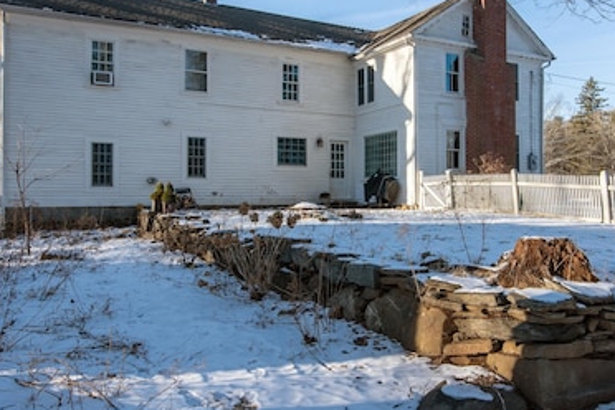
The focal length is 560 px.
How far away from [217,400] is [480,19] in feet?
59.6

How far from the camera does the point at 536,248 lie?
482cm

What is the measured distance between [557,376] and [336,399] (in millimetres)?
1574

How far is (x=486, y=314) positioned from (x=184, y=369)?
242 cm

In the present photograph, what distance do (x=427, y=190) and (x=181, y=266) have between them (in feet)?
32.5

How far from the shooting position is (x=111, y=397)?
12.8ft

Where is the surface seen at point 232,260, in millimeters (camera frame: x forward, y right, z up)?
(7474, -981, -730)

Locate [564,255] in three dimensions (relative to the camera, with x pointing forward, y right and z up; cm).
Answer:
(477, 223, -44)

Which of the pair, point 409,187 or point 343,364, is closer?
point 343,364

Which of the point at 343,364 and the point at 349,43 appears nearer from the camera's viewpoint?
the point at 343,364

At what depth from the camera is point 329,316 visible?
585 centimetres

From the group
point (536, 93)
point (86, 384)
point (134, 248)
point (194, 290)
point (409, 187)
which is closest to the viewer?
point (86, 384)

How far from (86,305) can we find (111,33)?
12810mm

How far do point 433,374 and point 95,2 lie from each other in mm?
16875

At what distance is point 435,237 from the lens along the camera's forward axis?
26.2 feet

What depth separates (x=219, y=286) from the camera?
7.04 meters

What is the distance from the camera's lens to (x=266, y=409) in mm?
3860

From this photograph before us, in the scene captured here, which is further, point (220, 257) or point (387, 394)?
point (220, 257)

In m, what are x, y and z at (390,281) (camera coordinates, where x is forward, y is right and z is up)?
(5.38, 0.81, -0.74)

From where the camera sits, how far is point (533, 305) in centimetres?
399

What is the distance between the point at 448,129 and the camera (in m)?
18.5

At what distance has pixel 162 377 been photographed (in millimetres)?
4353

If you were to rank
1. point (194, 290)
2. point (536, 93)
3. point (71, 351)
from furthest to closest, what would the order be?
1. point (536, 93)
2. point (194, 290)
3. point (71, 351)
